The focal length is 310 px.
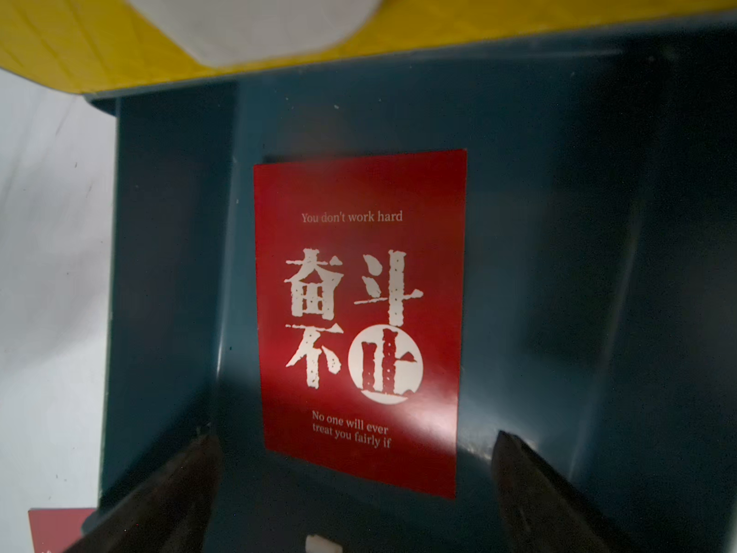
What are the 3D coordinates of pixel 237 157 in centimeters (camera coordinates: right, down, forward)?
(-7.0, -5.9, 16.3)

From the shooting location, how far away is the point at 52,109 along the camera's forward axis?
0.215m

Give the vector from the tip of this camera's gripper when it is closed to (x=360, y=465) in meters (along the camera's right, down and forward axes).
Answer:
(0.000, 0.034, 0.053)

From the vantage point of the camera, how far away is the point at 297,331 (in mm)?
156

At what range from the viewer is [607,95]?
115 millimetres

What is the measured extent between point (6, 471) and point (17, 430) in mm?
39

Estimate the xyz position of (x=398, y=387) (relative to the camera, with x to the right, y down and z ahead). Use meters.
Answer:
(0.013, 0.047, 0.141)

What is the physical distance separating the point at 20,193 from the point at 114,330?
0.213m

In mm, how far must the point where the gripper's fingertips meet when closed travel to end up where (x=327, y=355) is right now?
61

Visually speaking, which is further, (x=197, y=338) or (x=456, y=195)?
(x=197, y=338)

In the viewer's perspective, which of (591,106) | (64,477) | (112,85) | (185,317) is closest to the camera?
(112,85)

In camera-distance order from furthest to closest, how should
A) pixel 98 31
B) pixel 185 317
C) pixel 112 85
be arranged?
pixel 185 317
pixel 112 85
pixel 98 31

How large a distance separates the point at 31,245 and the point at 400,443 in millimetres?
300

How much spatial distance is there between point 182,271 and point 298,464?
0.354 ft

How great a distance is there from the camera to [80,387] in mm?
212

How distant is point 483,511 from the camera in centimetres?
13.3

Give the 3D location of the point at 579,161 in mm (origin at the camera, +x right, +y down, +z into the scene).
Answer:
(77, -40, 118)

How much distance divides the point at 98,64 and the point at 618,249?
0.170 m

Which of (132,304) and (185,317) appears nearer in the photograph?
(132,304)

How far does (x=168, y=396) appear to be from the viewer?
14.8 cm

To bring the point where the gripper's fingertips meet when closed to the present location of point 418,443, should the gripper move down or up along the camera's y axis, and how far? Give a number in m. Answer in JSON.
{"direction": "down", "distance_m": 0.019}

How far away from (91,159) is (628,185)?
0.989 feet

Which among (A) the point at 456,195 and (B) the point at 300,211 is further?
(B) the point at 300,211

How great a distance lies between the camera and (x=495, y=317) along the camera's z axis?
12.8cm

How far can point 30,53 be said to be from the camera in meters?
0.075

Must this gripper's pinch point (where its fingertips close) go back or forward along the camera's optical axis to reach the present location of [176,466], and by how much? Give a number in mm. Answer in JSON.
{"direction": "back", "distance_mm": 18}

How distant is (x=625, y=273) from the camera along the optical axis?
11.5 cm
